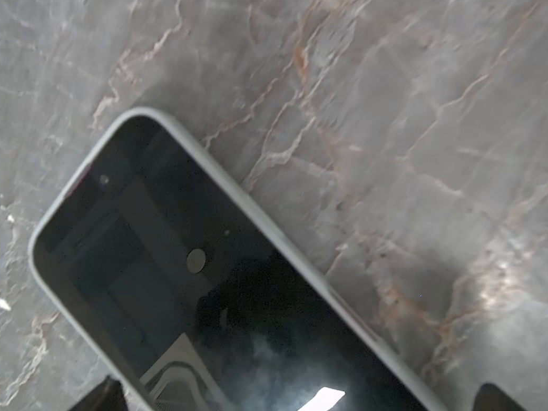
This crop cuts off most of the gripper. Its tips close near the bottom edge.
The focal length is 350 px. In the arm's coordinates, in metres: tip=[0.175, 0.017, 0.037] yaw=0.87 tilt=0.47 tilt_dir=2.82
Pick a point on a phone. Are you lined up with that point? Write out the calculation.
Phone: pixel (295, 410)
Where the gripper would land: (307, 362)
Offset right in the image ~ -0.003 m
Offset up in the image ~ -0.016 m
Image right, in the arm's axes = (cos(yaw), sin(yaw)) = (cos(0.87), sin(0.87)) = (0.645, 0.764)
Image up, in the arm's axes = (-sin(yaw), cos(yaw)) = (-0.764, 0.645)
Move = offset right * image right + offset up * image up = -0.003 * (0.645, 0.764) + (-0.016) * (-0.764, 0.645) = (0.010, -0.013) m
Goal = tip + move = (0.175, 0.017) + (0.010, -0.013) = (0.185, 0.004) m
Distance to move = sqrt(0.010**2 + (-0.013)**2) = 0.016 m
Lined up (within 0.02 m)? 0.016 < 0.02, so yes
